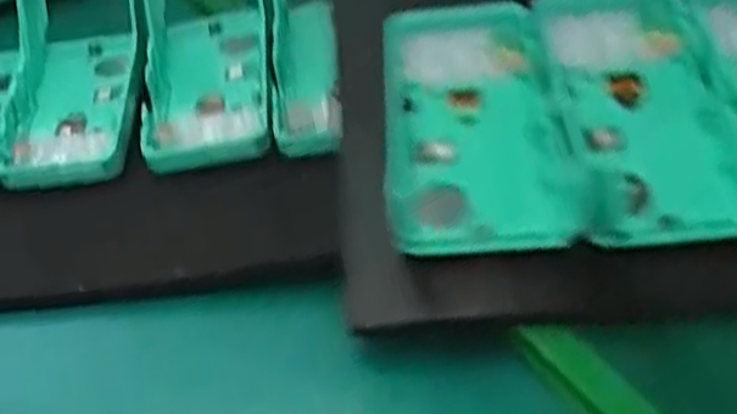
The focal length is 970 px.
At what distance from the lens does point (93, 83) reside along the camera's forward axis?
618 millimetres

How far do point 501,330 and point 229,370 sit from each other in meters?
0.140

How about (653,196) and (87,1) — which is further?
(87,1)

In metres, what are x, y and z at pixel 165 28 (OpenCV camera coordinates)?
(-0.131, -0.114, 0.621)

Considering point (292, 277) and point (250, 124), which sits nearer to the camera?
point (292, 277)

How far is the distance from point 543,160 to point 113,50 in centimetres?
31.8

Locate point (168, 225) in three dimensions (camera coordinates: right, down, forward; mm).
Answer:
(-122, 12, 586)

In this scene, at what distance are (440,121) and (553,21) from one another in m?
0.076

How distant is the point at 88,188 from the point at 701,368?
0.337 metres

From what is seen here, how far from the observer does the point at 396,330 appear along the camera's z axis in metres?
0.447

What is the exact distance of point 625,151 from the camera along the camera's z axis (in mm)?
480

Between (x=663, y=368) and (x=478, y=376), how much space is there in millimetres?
81

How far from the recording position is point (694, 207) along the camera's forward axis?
463mm

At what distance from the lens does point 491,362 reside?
0.452 meters

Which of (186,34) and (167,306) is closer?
(167,306)

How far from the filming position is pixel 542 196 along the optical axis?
0.448 m

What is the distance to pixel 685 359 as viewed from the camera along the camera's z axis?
1.472 feet

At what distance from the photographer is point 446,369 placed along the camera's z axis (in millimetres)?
457

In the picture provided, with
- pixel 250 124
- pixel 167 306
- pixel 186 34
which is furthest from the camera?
pixel 186 34

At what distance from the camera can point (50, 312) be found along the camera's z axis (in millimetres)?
482

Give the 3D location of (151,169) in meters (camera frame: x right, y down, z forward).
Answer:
(-0.123, -0.021, 0.541)

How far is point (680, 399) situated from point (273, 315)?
0.632ft

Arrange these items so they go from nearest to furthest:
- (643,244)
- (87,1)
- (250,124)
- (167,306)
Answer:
(643,244) < (167,306) < (250,124) < (87,1)
